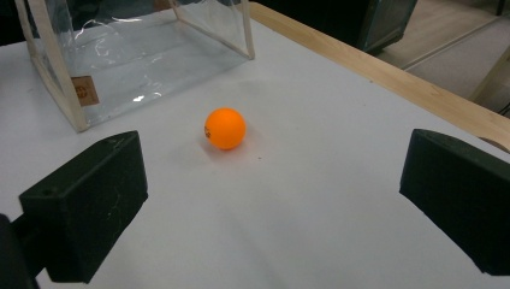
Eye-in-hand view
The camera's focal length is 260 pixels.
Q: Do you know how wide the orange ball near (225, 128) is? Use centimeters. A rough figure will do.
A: 4 centimeters
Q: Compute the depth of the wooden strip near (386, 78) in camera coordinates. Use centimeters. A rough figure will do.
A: 39 centimeters
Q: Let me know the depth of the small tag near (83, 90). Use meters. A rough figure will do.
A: 0.26 meters
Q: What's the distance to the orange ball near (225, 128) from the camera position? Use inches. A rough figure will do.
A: 10 inches
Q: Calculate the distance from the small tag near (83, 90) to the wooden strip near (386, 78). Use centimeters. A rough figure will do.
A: 40 centimeters
